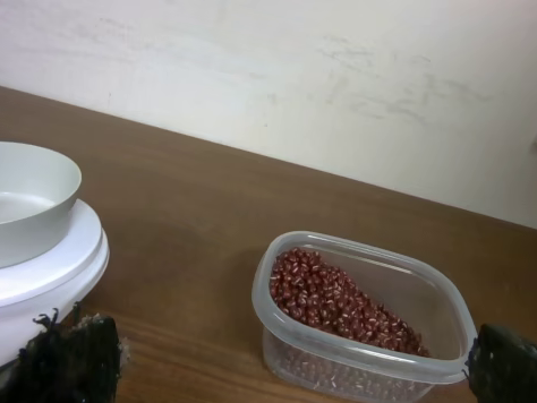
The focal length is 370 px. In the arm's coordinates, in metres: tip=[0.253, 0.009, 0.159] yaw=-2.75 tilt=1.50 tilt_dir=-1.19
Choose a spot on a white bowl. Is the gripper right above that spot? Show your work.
White bowl: pixel (10, 181)
Where the gripper would land: below the picture
Offset right in the picture ≈ -0.227 m
Offset up in the picture ≈ 0.210 m
Picture right, in the arm's axes = (cos(yaw), sin(yaw)) = (cos(-2.75), sin(-2.75)) = (-0.924, -0.382)
Picture up, in the arm's axes = (-sin(yaw), cos(yaw)) = (0.382, -0.924)
Move = offset right × picture right + offset up × picture up = -0.227 × (-0.924, -0.382) + 0.210 × (0.382, -0.924) = (0.290, -0.107) m
Goal = tip + move = (0.253, 0.009) + (0.290, -0.107) = (0.543, -0.098) m
Length of the move = √(0.290² + (-0.107)²) = 0.309 m
Lined up (within 0.02 m)? 0.309 ≥ 0.02, so no
